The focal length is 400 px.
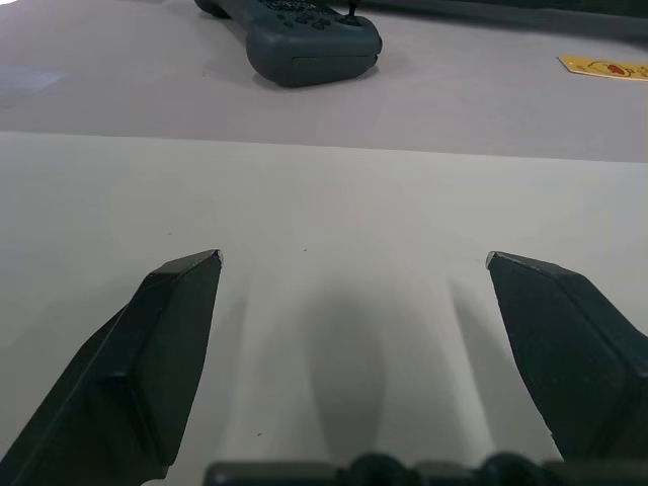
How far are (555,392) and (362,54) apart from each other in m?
0.223

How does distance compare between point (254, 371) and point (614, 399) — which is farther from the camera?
point (254, 371)

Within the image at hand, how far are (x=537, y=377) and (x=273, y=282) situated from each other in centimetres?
7.4

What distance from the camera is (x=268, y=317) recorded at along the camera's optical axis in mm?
115

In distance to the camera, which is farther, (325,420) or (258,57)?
(258,57)

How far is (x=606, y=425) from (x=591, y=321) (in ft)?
0.053

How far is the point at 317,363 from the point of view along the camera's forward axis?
0.345 ft

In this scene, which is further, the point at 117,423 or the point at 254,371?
the point at 254,371

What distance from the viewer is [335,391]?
0.330 feet

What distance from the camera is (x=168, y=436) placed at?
2.71 inches

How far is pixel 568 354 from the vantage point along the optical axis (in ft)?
0.228

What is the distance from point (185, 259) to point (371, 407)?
0.190ft

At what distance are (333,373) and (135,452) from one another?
0.169 feet

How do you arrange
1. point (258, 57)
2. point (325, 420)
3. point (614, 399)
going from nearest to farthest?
point (614, 399), point (325, 420), point (258, 57)

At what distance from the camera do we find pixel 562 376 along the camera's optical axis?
2.82 inches

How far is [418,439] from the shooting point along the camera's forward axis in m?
0.093

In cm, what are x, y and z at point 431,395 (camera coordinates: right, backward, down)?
(2.7, -10.1, 3.8)

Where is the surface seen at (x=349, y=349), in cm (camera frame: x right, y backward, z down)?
(0.7, -10.9, 2.9)

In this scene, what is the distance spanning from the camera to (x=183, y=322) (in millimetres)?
78

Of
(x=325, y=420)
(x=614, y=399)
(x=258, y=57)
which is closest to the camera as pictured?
(x=614, y=399)

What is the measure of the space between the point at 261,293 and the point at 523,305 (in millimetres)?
71

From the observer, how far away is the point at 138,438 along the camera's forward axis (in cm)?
6.5

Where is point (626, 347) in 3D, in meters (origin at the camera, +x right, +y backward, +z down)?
(0.047, -0.061, 0.016)
